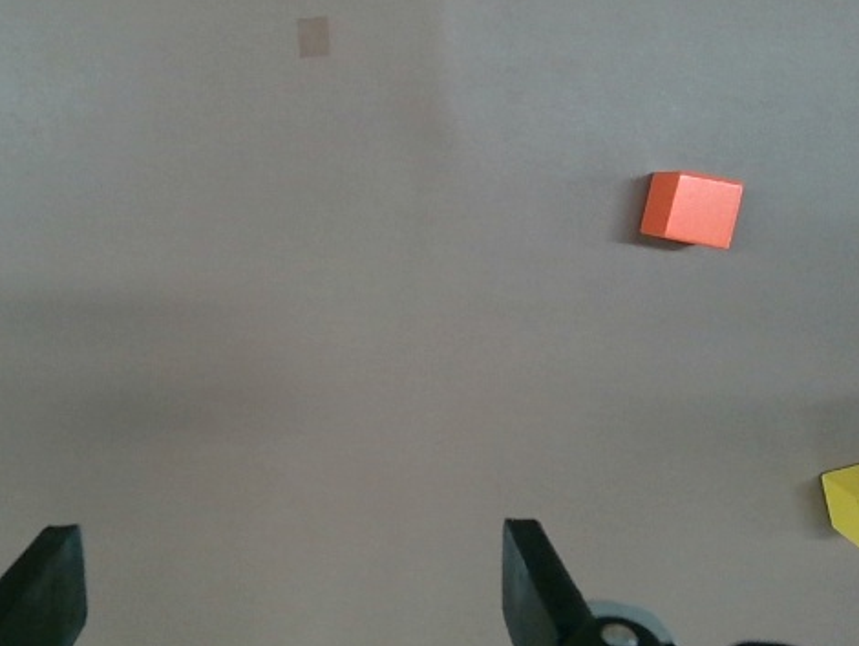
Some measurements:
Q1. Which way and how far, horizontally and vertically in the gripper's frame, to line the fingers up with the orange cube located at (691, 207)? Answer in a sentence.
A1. The gripper should go 0.261 metres to the right and 0.074 metres up.

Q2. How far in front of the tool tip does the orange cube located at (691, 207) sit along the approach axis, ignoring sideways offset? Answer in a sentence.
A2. Along the gripper's pointing direction, the orange cube located at (691, 207) lies ahead of the fingertips by 0.351 metres.

